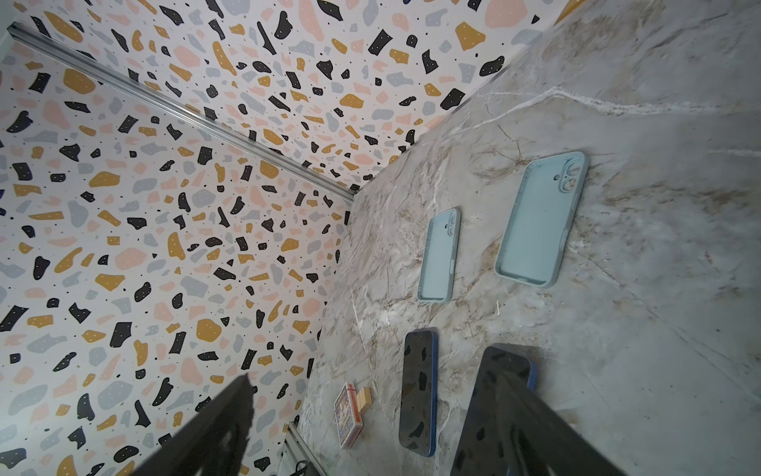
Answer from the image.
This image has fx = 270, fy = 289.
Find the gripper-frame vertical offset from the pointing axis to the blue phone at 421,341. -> down 23.2 centimetres
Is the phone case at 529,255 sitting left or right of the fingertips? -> right
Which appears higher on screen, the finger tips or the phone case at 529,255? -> the phone case at 529,255
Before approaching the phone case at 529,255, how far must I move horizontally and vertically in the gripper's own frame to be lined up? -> right 18.2 centimetres, down 7.2 centimetres
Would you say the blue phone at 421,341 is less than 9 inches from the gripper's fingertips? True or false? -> false
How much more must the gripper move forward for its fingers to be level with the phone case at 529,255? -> about 21.3 centimetres
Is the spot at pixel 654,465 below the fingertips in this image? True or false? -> true
